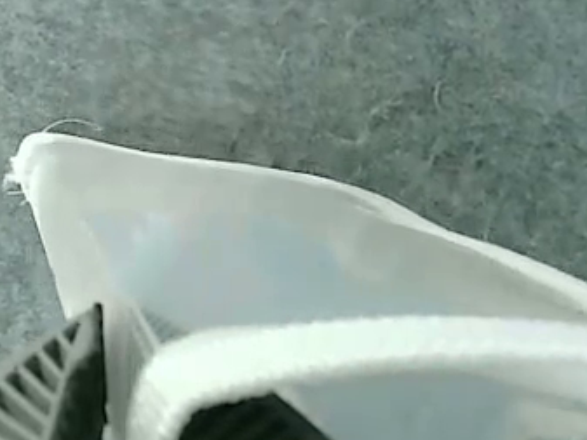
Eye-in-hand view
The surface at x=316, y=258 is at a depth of 263 millimeters.
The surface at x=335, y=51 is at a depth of 314 millimeters.
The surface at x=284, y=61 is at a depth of 309 millimeters.
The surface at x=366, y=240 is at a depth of 277 millimeters.
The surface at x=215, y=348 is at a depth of 108 millimeters.
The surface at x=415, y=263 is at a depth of 277 millimeters.
